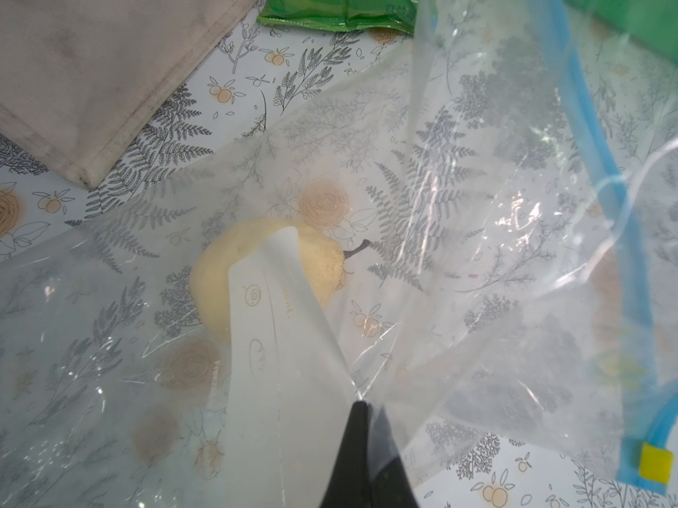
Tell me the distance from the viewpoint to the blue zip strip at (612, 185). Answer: 22.5 cm
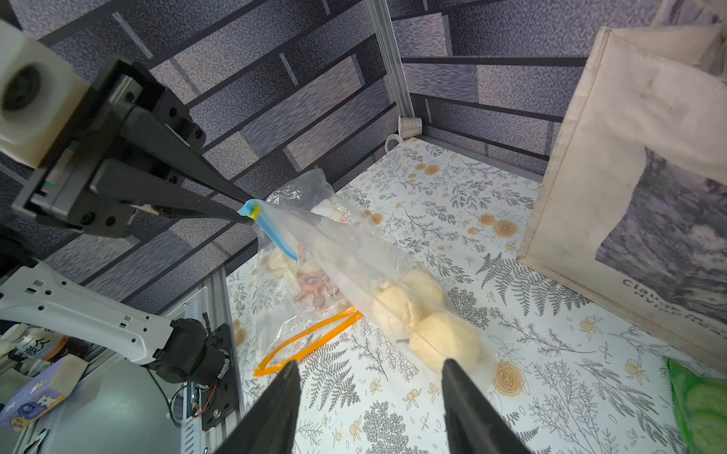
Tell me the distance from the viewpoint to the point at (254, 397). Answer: 46.7 cm
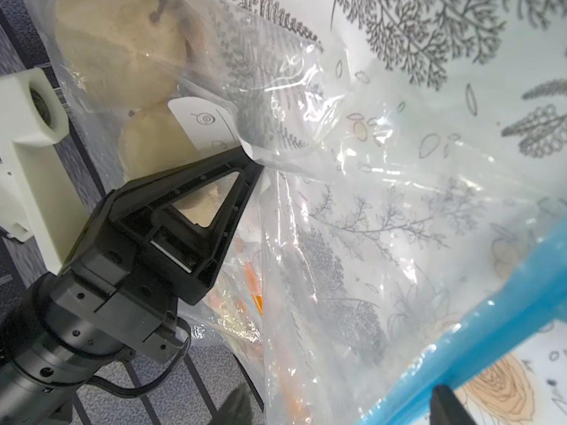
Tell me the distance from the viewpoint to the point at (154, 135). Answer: 23.2 cm
